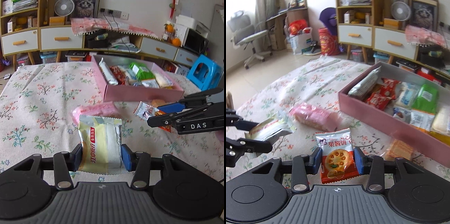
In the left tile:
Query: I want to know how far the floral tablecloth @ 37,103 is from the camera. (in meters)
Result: That's 0.247 m.
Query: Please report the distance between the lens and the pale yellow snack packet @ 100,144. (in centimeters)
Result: Somewhere near 14.3 cm.
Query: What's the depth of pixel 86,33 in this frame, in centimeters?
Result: It's 92.0 cm away.
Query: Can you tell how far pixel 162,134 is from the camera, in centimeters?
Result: It's 25.3 cm away.
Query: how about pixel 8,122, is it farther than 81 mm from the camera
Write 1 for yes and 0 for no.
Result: 1
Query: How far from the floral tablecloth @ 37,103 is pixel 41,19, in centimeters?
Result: roughly 100.6 cm
